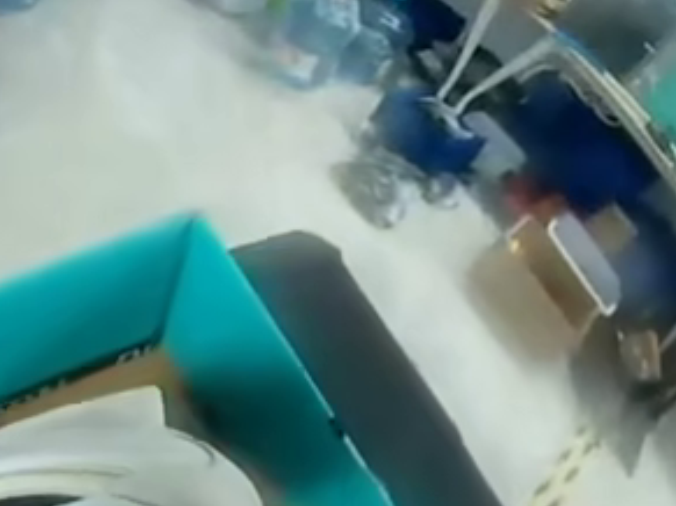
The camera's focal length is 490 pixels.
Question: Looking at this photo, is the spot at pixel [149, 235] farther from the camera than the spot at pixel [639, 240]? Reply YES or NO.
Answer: NO.

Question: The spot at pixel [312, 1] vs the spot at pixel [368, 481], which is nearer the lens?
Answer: The spot at pixel [368, 481].

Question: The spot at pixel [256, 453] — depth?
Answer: 0.27 m.

